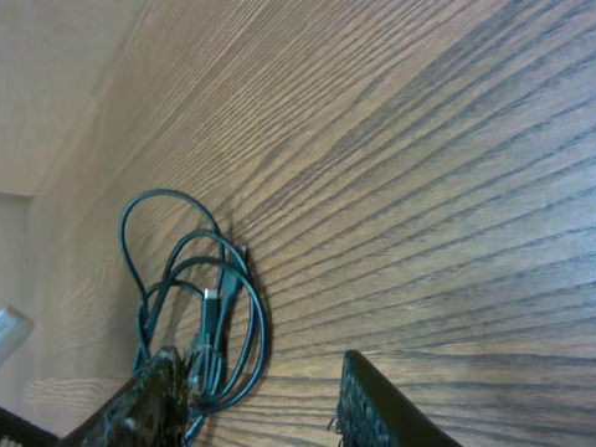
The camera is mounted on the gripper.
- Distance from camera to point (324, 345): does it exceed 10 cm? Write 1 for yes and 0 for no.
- 1
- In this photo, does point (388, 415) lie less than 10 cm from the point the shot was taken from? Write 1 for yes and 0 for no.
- 1
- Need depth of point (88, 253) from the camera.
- approximately 49.7 cm
